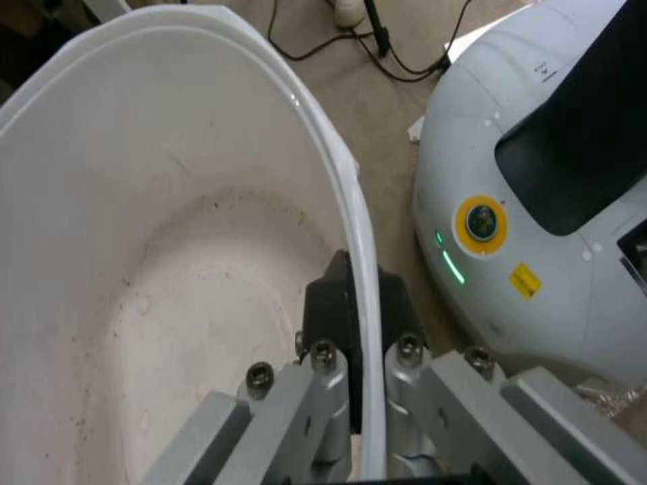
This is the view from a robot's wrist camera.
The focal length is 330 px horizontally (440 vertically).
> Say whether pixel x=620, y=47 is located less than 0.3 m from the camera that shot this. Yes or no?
No.
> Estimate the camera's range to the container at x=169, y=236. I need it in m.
0.231 m.
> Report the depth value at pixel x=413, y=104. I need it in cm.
96.8 cm.
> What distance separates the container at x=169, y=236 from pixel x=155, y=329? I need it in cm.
4.8 cm.
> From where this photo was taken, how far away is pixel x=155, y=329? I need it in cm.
22.3 cm.
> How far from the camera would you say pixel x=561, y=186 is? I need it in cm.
54.1 cm.
